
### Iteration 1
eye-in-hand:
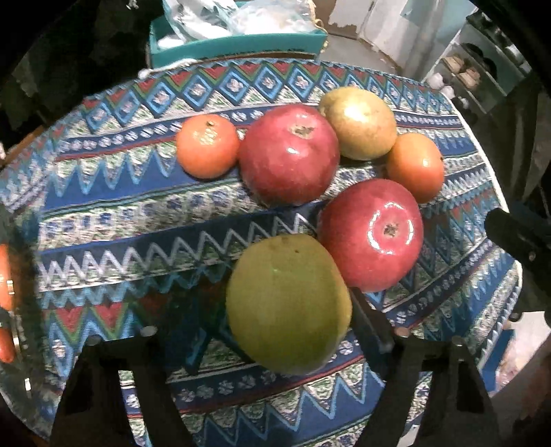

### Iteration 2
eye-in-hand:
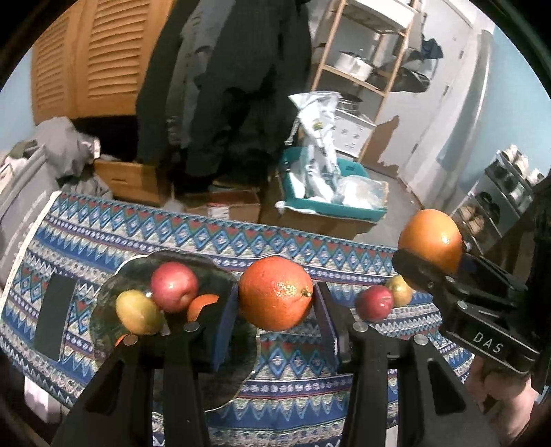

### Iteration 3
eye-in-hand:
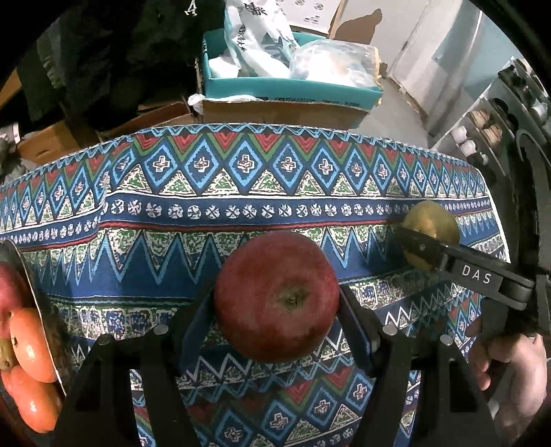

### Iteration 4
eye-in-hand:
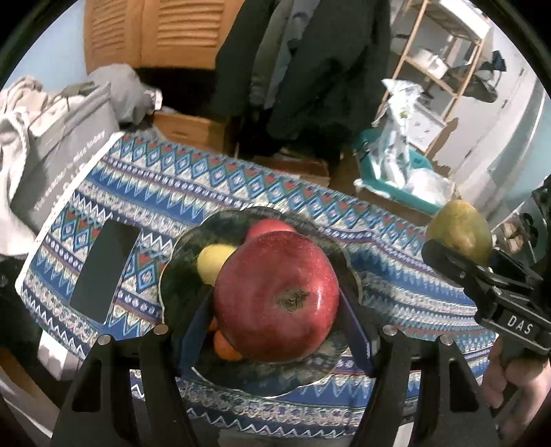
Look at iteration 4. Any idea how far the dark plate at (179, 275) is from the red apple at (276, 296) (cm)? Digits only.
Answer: 19.2
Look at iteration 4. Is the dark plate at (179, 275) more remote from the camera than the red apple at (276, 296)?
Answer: Yes.
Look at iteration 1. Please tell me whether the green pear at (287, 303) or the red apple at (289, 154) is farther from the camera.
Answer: red apple
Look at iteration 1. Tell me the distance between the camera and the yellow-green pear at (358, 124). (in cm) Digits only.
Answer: 12.8
